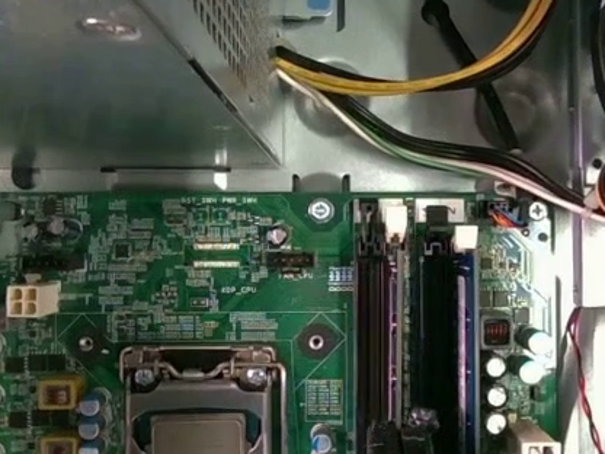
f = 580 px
Which is at a greater distance from the camera, the metal processor socket at (195,448) or the power supply box at (73,10)?
Answer:
metal processor socket
What is the depth value of the spot at (245,29)? Answer in cm. Digits only.
Answer:
12.3
Does the green motherboard at (118,259) sit beyond the 10 centimetres mark from the camera? (Y/N)
Answer:
Y.
How far back from the lens is the spot at (109,210)? Answer in cm. Digits only.
Answer:
19.7
What's the length of the vector from the green motherboard at (118,259) to the spot at (245,29)? Answer in cm. Digits only.
Answer:
10.2
please estimate depth for the spot at (586,277)
Answer in cm. Digits only.
Answer:
19.1
distance camera the spot at (581,301)
Answer in cm. Digits only.
Answer:
19.1
Distance of the spot at (18,413) from the lens? Answer in cm. Digits only.
Answer:
19.6
